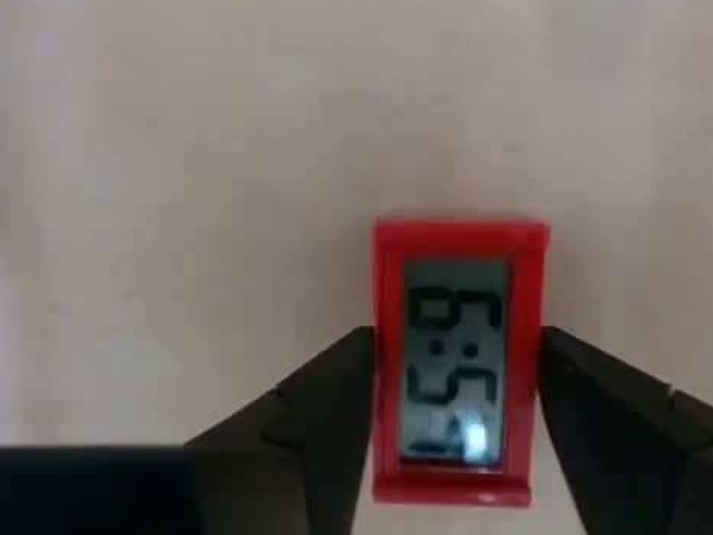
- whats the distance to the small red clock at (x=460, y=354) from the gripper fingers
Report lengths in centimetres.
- about 0.8 centimetres
